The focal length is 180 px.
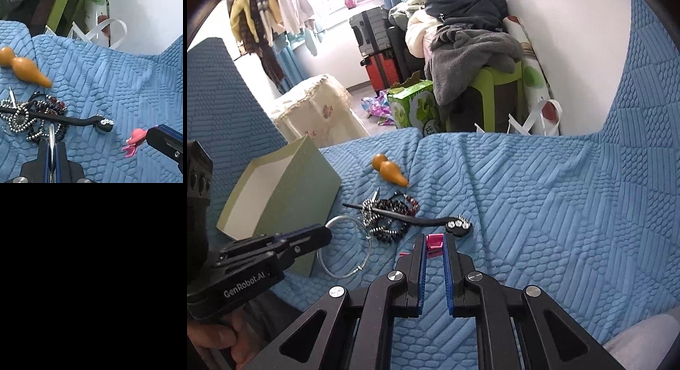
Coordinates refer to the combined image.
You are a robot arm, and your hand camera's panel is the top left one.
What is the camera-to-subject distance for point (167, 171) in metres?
0.284

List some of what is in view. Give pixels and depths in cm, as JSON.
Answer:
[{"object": "orange gourd pendant", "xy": [24, 68], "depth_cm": 21.8}, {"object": "black hair stick", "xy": [54, 118], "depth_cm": 20.5}]

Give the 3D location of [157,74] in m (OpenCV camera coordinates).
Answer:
(0.182, -0.047, 0.472)

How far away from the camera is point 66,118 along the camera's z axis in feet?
0.701

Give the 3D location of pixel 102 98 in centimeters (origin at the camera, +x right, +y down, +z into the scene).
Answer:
(1.7, 1.1, 28.8)

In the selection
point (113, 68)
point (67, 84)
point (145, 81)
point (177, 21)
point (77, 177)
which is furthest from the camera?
point (177, 21)

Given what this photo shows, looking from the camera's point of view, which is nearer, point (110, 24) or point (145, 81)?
point (145, 81)

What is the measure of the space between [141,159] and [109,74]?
0.162 metres

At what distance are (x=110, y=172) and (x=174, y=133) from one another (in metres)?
0.105

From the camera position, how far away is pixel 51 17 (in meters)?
0.598

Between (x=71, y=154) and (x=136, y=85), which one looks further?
(x=136, y=85)

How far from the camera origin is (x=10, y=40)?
264 millimetres

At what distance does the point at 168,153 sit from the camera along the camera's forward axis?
0.139 meters

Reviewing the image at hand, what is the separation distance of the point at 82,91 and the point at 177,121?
0.844 feet

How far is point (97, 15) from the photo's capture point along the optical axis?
71.3 cm

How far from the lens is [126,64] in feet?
1.334

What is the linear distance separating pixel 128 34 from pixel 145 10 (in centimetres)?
12.3

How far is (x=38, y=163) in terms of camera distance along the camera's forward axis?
9.1 cm
